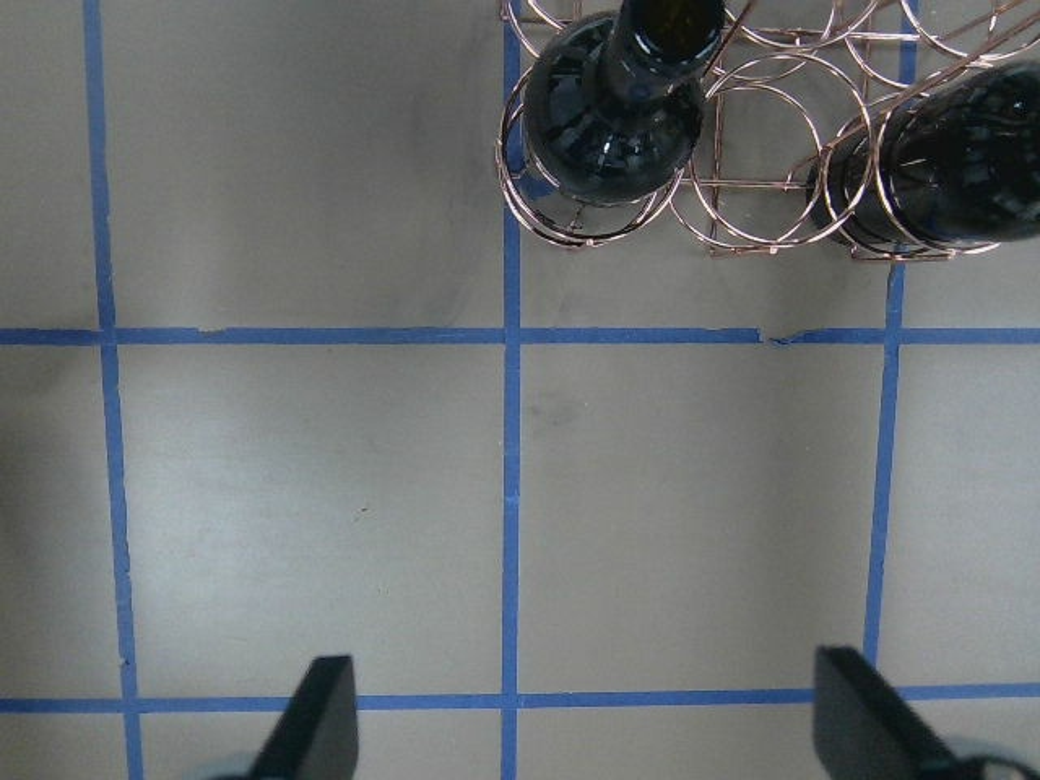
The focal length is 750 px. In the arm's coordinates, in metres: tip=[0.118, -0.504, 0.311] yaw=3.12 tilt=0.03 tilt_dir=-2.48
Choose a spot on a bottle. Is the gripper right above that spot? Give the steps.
Bottle: pixel (611, 96)
Where the gripper would land: (532, 447)
Offset right in the image ≈ 0.023 m
Offset up in the image ≈ 0.150 m
Image right, in the arm's axes = (cos(yaw), sin(yaw)) = (cos(3.12), sin(3.12)) = (-1.000, 0.022)
Image up, in the arm's axes = (-sin(yaw), cos(yaw)) = (-0.022, -1.000)
Move = offset right × image right + offset up × image up = 0.023 × (-1.000, 0.022) + 0.150 × (-0.022, -1.000) = (-0.026, -0.149) m
Target = tip + move = (0.118, -0.504) + (-0.026, -0.149) = (0.092, -0.653) m
Distance to move = √((-0.026)² + (-0.149)²) = 0.151 m
Lined up (within 0.02 m)? 0.151 ≥ 0.02, so no
